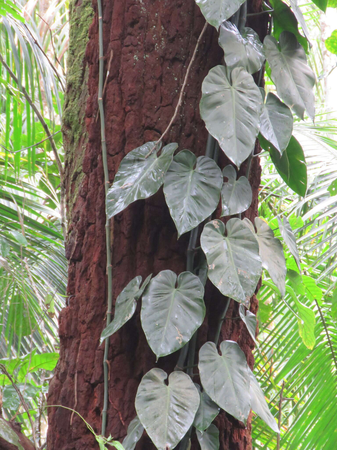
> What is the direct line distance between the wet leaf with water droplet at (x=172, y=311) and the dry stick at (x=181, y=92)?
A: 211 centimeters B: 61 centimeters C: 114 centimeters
B
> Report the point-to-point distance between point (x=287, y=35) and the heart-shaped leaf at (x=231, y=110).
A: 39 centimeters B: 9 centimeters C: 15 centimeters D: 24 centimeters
A
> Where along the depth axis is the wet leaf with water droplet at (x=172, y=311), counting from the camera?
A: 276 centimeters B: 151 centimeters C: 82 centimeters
B
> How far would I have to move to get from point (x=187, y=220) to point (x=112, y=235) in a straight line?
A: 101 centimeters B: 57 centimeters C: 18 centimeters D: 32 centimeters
D
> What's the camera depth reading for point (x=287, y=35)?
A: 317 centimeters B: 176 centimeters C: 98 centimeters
B
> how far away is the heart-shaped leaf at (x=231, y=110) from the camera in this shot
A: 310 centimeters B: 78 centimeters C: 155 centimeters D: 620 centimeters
C
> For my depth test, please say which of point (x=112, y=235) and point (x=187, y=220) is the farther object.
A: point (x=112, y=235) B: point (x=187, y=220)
A
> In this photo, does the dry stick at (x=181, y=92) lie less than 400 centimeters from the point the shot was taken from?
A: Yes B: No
A
